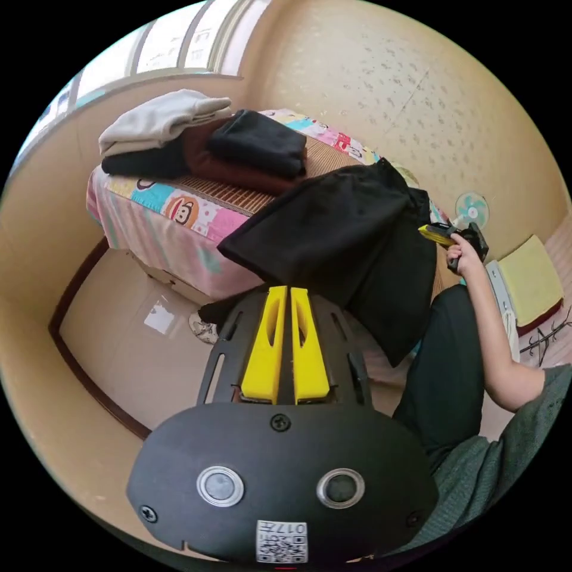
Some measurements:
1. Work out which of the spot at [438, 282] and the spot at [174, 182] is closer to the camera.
The spot at [174, 182]
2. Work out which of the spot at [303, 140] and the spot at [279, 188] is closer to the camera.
The spot at [279, 188]
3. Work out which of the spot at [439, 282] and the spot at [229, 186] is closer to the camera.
The spot at [229, 186]
